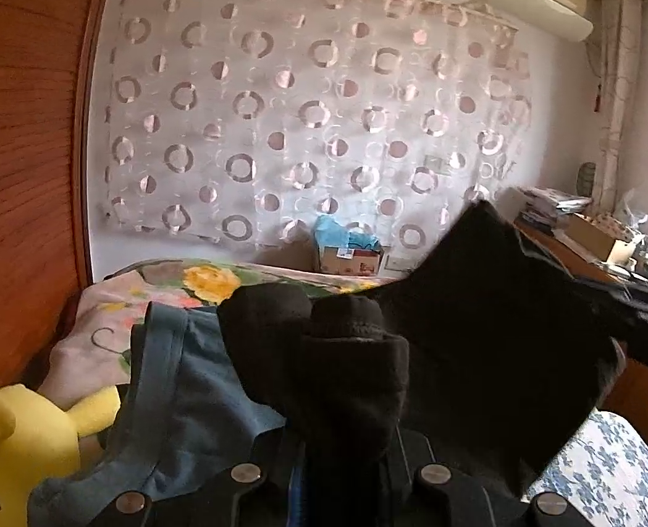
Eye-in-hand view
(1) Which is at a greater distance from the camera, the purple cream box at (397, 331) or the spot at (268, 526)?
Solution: purple cream box not found
(2) Can you measure the spot at (545, 137) to the spot at (553, 157)?
Solution: roughly 13.8 cm
(3) Could you estimate how far the spot at (522, 264) is from the camera?
Solution: roughly 16.0 cm
(4) Which is farther out, the blue-flowered bed sheet or the spot at (417, 470)?
Solution: the blue-flowered bed sheet
